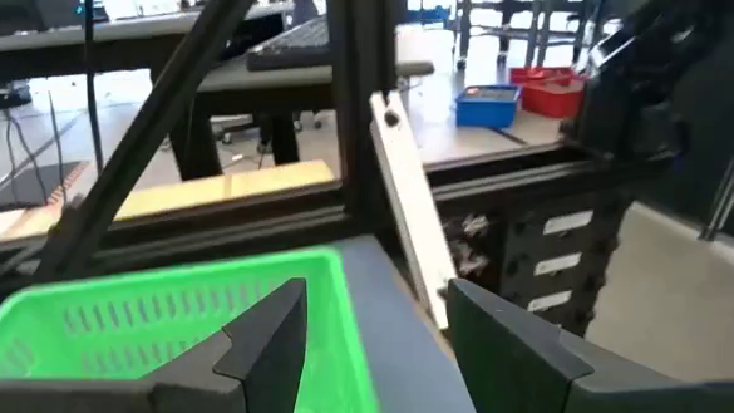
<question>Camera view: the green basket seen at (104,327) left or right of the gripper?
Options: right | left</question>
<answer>left</answer>
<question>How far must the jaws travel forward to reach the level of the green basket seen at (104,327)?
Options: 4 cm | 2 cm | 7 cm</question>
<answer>7 cm</answer>
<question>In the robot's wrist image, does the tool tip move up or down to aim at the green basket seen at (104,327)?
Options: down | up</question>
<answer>down</answer>
